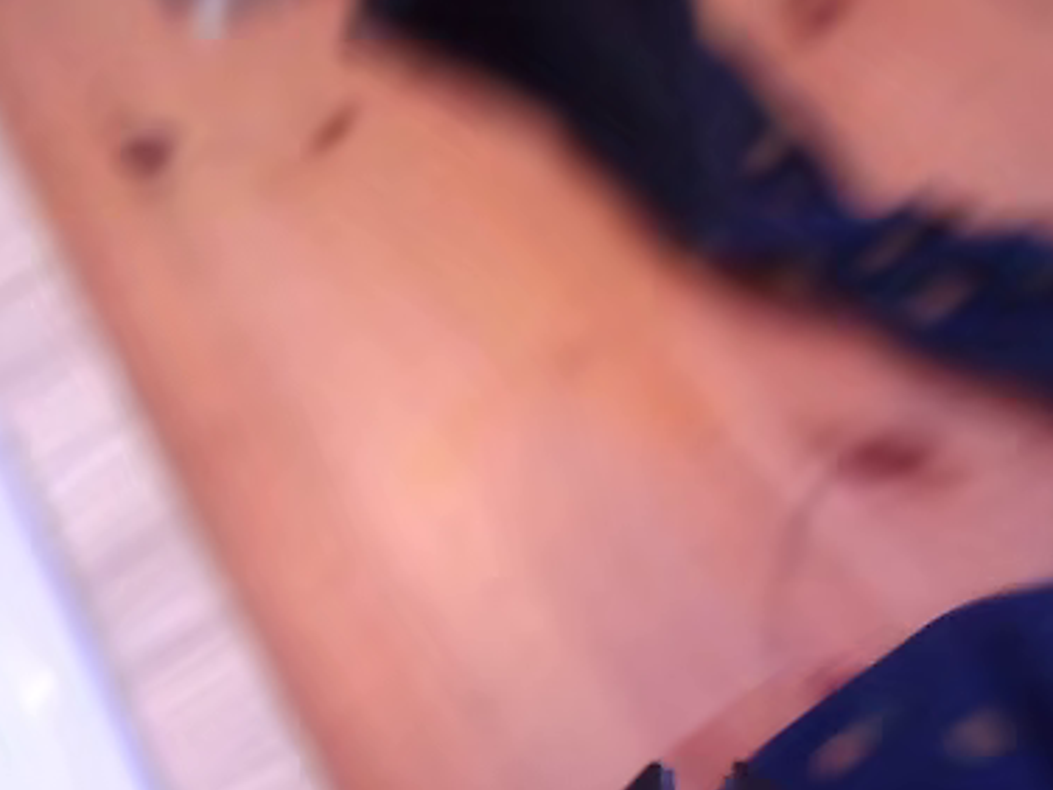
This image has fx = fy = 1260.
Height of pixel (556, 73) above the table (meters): 0.182
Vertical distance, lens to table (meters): 0.351
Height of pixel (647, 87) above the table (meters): 0.178
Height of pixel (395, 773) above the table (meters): 0.000
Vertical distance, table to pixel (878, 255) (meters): 0.027
